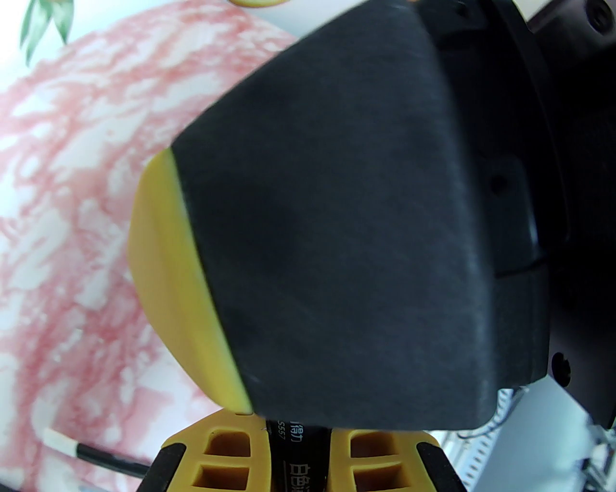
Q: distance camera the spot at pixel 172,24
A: The camera is 41.5 centimeters from the spot at pixel 172,24.
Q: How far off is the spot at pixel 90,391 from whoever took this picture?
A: The depth is 19.2 centimeters.
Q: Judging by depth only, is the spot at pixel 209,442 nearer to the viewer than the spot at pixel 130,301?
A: yes
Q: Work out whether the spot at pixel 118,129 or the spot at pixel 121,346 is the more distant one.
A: the spot at pixel 118,129
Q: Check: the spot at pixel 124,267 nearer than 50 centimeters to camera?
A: yes
